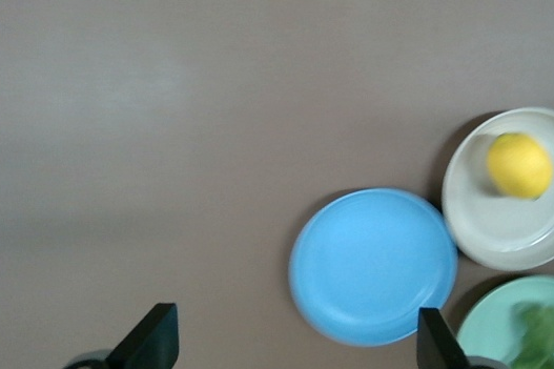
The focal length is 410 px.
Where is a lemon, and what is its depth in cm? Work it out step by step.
Pixel: (520, 167)
Opposite edges: (494, 142), (544, 191)
Size in the image = √((544 - 494)² + (191 - 142)²) = 70 px
Physical size ≈ 7.3 cm
Depth = focal length × physical size / size in the image = 410 × 7.3 / 70 = 42.8 cm
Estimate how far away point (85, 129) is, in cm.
45.8
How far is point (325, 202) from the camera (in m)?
0.493
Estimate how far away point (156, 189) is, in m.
0.475
